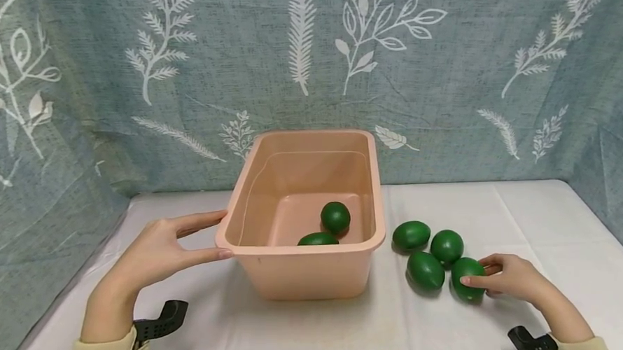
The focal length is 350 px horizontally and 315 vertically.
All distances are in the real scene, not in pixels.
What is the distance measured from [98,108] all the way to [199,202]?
0.27m

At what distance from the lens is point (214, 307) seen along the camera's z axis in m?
0.59

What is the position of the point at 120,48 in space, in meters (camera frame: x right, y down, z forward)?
(-0.291, -0.217, 0.563)

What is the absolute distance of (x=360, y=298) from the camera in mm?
578

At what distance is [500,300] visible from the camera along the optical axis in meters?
0.55

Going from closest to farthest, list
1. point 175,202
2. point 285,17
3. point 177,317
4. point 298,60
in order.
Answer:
point 177,317 → point 285,17 → point 298,60 → point 175,202

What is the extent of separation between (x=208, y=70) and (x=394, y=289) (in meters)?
0.51

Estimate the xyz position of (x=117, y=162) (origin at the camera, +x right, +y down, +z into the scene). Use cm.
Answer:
(-37.7, -2.9, 74.2)

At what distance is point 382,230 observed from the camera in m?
0.49

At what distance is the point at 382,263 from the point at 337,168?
23.9 centimetres

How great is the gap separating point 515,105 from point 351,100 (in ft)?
1.04

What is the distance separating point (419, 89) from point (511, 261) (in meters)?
0.35

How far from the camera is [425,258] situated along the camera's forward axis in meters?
0.57

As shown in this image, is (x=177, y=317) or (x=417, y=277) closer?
(x=177, y=317)

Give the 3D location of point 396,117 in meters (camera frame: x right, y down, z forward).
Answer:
(0.164, -0.123, 0.649)

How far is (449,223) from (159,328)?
0.52 m

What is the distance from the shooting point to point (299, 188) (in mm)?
782

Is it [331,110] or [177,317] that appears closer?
[177,317]

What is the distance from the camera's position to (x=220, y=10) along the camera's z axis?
50.8 cm

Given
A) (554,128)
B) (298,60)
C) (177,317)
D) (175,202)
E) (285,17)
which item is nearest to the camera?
(177,317)

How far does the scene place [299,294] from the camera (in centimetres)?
55.0

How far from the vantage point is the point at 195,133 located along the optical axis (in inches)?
26.49

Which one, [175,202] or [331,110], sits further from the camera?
[175,202]
